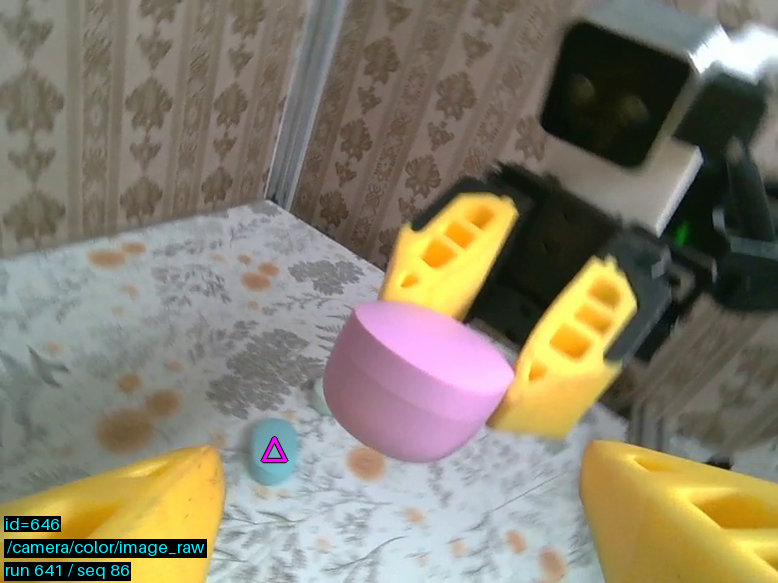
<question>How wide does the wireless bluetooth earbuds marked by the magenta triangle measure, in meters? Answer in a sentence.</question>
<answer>It measures about 0.042 metres.</answer>
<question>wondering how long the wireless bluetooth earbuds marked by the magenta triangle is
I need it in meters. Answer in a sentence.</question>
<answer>It comes to about 0.059 metres.</answer>
